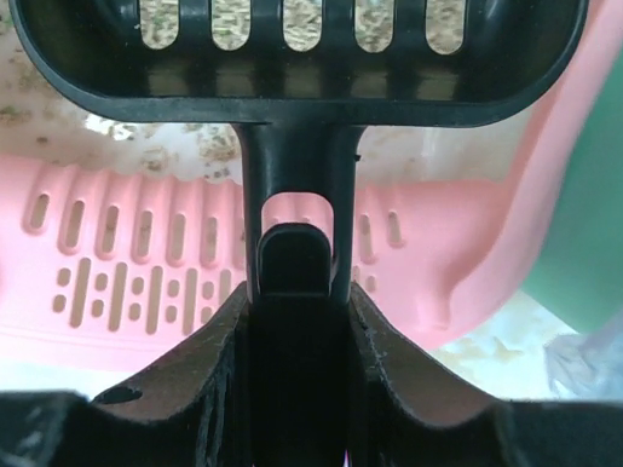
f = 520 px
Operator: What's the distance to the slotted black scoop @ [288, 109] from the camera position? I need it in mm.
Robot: 97 millimeters
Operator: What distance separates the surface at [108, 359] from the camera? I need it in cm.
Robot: 19.7 centimeters
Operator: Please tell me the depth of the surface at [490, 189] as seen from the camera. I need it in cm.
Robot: 21.1 centimeters
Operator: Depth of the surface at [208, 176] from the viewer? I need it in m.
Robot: 0.271 meters
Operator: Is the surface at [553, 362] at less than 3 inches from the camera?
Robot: no
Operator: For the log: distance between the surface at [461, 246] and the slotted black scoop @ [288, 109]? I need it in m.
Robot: 0.135 meters
